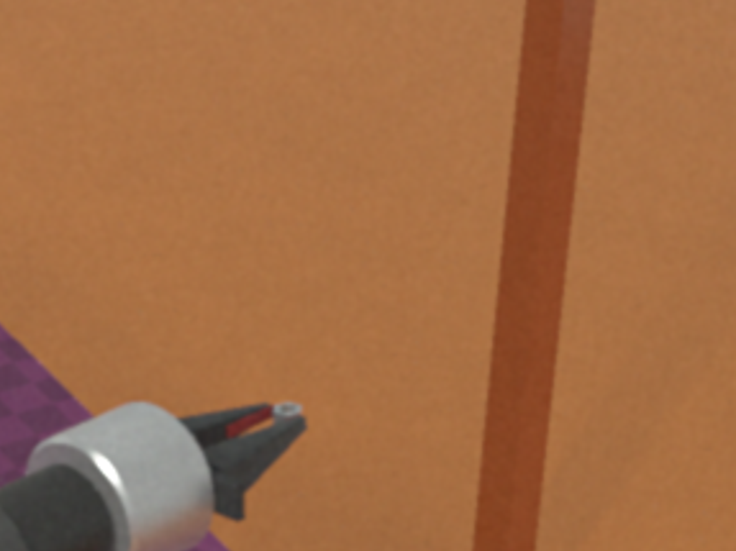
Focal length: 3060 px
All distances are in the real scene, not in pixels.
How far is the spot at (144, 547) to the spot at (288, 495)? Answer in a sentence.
My estimate is 1.6 meters.
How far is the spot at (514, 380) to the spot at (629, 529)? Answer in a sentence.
My estimate is 0.3 meters.
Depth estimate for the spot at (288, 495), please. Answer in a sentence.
The camera is 2.9 meters from the spot at (288, 495).
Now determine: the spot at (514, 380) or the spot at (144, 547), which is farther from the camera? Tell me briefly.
The spot at (514, 380), by depth.
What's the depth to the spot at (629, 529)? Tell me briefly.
Close to 2.9 meters.
